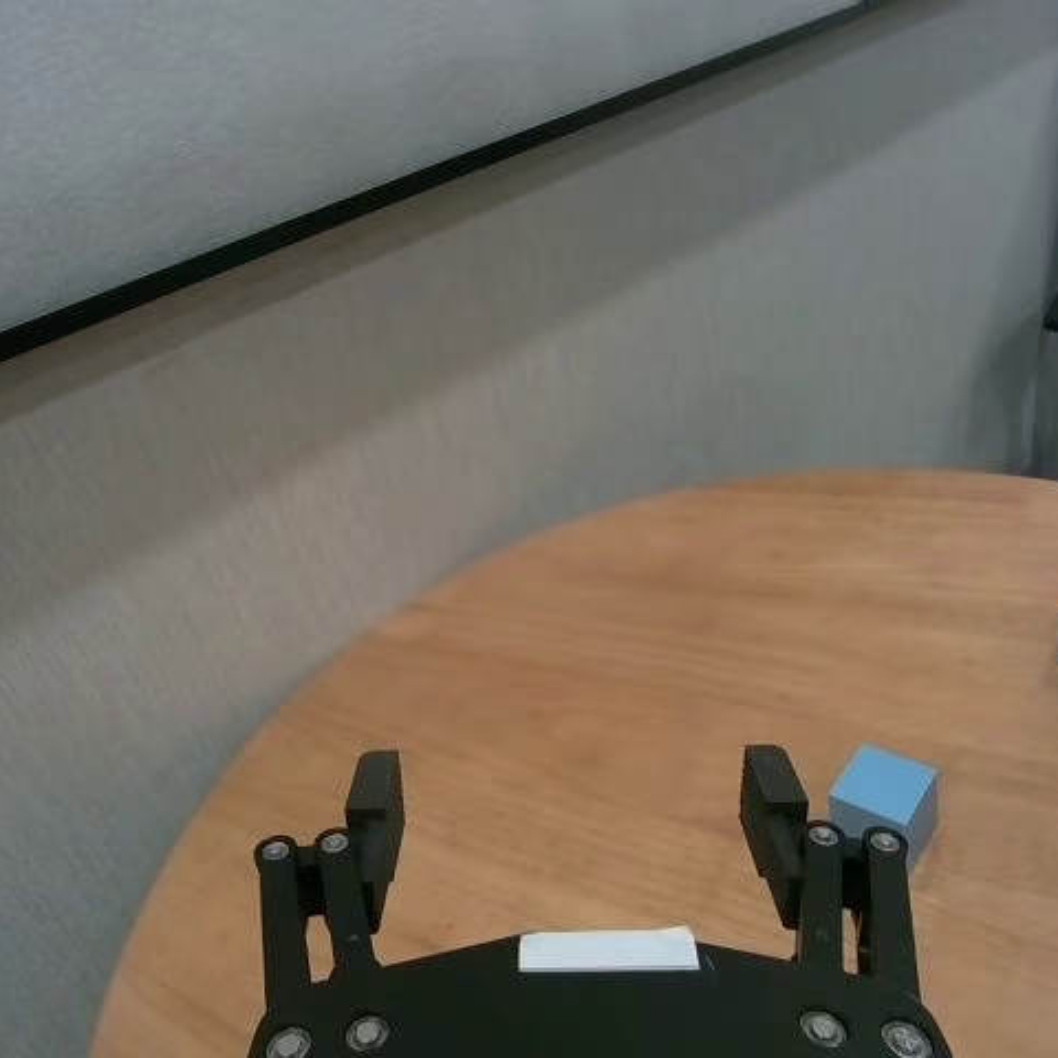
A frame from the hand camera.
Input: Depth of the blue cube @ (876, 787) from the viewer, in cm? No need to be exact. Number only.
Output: 32
